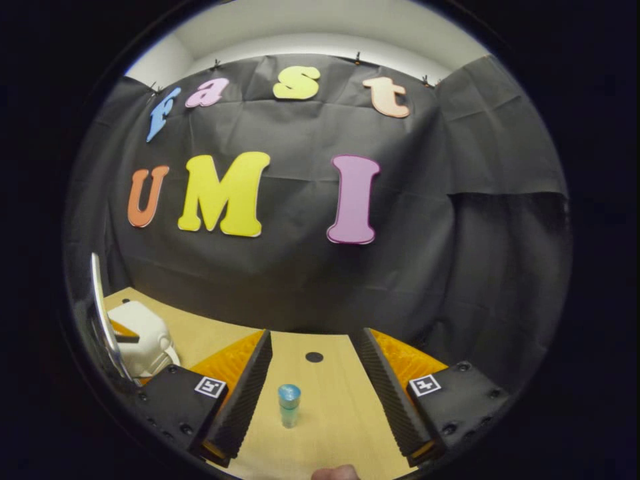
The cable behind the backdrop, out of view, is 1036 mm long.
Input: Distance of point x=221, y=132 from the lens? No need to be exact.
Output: 683 mm
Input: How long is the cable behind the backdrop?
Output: 1036 mm
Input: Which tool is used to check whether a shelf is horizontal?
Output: A spirit level
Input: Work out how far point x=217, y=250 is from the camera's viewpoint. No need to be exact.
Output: 715 mm
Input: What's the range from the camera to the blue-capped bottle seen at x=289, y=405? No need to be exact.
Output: 259 mm
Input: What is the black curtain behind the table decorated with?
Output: Large colourful letters are attached to the black curtain.
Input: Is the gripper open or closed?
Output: It is open.
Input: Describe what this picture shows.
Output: A fisheye view shows a two-jawed gripper over a light wooden table with a small blue-topped container, in front of a black cloth backdrop with colourful letters.
